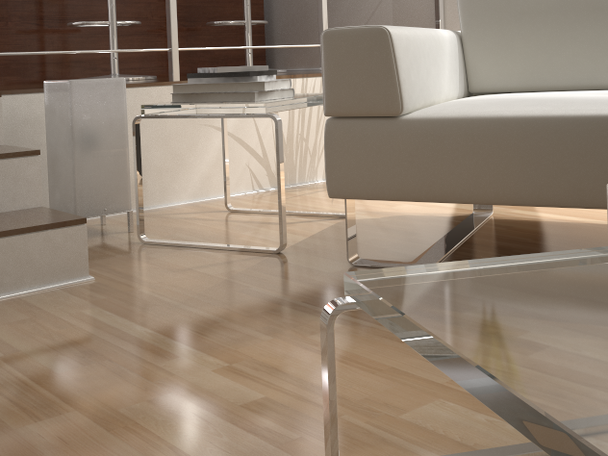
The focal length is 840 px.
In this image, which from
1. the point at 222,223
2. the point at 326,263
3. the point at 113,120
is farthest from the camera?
the point at 222,223

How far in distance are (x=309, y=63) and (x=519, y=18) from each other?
250 cm

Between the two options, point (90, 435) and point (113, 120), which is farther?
point (113, 120)

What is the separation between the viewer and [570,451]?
612 mm

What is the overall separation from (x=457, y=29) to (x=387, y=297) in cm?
321

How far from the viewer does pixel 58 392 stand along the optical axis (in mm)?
1361

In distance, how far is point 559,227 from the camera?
2.50 m

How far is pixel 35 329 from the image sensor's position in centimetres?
168

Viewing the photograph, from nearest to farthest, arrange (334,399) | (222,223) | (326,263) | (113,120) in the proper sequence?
1. (334,399)
2. (326,263)
3. (113,120)
4. (222,223)

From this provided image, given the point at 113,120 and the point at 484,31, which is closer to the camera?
the point at 484,31

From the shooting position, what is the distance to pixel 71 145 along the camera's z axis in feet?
7.99

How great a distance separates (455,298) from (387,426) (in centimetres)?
37

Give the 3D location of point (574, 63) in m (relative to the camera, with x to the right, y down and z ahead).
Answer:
(0.72, -0.44, 2.25)

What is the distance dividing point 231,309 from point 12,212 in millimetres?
715

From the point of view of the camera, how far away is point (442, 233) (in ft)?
8.09

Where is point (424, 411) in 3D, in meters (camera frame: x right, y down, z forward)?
(0.17, 0.26, 1.28)

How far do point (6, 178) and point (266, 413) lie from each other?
1171 millimetres

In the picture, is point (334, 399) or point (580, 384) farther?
point (334, 399)

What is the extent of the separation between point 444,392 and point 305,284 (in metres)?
0.67

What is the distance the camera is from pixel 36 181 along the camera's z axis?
7.15 ft

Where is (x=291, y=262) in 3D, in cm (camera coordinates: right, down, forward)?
(-3, 8, 217)

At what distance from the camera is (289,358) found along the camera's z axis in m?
1.49

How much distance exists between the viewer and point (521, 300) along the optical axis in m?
0.91
